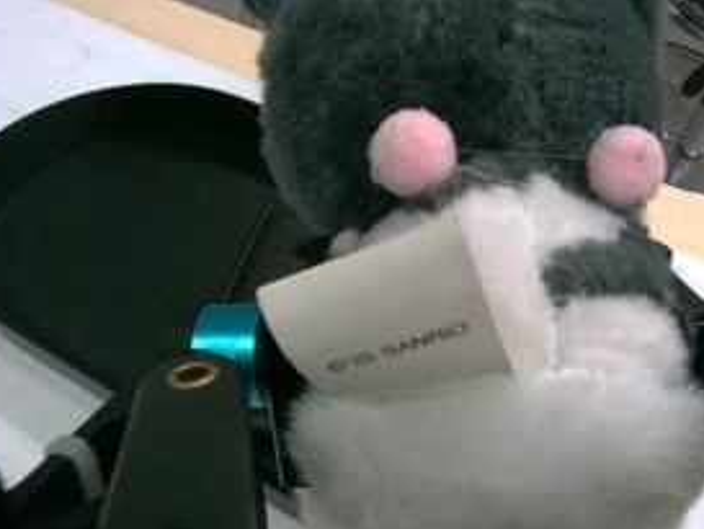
<question>Starting at the middle of the photo, does the path to the plush toy head towards or away from the right border?</question>
<answer>towards</answer>
<question>If you spun the picture half a turn, which of the paper tag at (380, 318) or the plush toy would sit higher in the frame?</question>
<answer>the paper tag</answer>
